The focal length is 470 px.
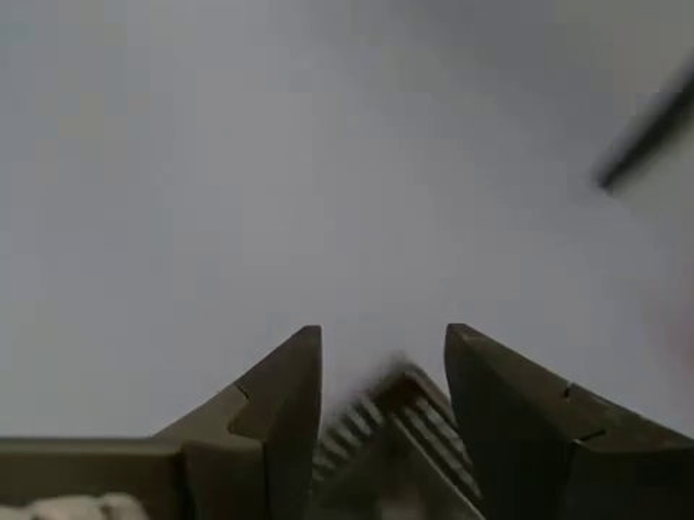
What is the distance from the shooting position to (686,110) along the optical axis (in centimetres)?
22.9

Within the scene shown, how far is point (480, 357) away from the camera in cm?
8.6

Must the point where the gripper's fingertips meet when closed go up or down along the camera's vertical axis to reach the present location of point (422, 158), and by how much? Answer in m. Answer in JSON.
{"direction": "up", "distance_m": 0.071}

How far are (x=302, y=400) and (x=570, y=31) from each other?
27.1 centimetres

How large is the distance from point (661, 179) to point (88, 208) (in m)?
0.29

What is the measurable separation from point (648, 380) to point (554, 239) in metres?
0.07

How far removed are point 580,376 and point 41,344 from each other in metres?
0.25

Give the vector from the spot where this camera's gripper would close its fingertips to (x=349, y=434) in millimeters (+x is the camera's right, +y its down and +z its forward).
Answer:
(-7, 54, 86)

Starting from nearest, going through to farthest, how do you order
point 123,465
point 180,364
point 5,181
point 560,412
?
point 123,465
point 560,412
point 180,364
point 5,181

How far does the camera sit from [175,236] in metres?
0.23

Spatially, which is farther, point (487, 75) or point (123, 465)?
point (487, 75)

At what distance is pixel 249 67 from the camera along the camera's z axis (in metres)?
0.27

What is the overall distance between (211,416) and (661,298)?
216 mm

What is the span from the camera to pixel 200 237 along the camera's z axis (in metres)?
0.23

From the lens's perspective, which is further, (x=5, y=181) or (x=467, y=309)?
(x=5, y=181)

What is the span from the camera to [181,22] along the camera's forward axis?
11.06 inches

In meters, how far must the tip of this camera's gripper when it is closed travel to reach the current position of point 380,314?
0.10

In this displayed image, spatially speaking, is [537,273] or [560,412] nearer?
[560,412]

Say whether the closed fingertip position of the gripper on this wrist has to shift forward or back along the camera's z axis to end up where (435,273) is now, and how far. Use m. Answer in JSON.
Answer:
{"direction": "forward", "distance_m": 0.110}

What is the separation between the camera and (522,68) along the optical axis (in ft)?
0.84

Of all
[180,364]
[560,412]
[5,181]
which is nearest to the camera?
[560,412]

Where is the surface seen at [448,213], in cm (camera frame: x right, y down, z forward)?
(4.9, -2.3, 22.9)

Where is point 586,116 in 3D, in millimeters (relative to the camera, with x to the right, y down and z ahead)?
(123, -74, 243)

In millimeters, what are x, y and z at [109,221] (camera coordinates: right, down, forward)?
(-123, -20, 239)

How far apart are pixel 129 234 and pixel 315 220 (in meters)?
0.10

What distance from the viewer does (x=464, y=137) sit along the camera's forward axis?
0.24 m

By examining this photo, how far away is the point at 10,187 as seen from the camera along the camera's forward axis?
249mm
